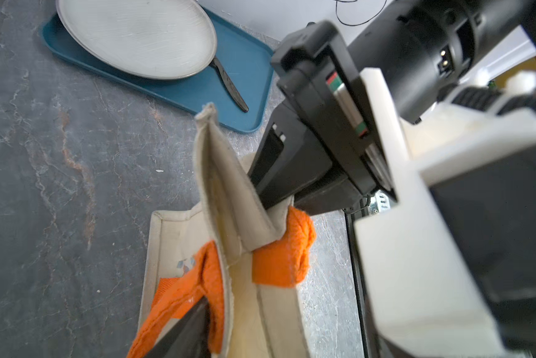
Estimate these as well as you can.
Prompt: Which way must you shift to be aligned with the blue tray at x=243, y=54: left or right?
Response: Left

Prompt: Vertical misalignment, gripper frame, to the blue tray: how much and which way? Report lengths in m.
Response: Up by 0.110 m

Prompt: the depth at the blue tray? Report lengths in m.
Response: 0.424 m

